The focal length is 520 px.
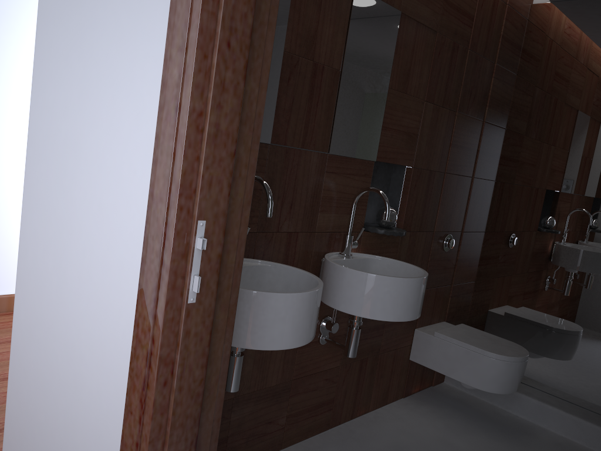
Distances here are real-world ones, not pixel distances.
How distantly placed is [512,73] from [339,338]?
6.20 ft

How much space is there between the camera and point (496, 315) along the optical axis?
10.4 feet

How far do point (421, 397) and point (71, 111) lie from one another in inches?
97.9

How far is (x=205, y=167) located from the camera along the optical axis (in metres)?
0.81

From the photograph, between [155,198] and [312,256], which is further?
[312,256]

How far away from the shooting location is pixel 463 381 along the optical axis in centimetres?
265

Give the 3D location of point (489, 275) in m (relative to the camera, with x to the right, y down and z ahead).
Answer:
(1.16, 0.31, 3.20)

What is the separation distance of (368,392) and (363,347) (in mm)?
284

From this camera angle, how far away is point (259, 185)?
72.1 inches

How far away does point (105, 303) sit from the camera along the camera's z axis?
107 centimetres

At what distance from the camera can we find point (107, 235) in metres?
1.06

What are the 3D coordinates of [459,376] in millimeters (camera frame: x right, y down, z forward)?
(813, 774, 2666)

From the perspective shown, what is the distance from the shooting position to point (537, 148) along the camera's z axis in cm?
301

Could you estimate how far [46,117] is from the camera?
1.29m

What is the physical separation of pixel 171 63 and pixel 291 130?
1.10m

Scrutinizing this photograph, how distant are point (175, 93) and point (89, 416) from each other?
0.73m

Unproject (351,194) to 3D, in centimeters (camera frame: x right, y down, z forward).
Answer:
(22, -13, 221)

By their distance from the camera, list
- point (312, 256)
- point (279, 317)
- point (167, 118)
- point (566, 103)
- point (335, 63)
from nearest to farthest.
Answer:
point (167, 118)
point (279, 317)
point (335, 63)
point (312, 256)
point (566, 103)

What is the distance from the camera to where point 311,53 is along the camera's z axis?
1.88 m

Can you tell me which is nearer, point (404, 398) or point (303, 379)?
point (303, 379)

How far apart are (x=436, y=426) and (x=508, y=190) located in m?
1.43

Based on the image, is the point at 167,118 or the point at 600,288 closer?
the point at 167,118

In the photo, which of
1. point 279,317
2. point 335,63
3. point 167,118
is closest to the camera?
point 167,118
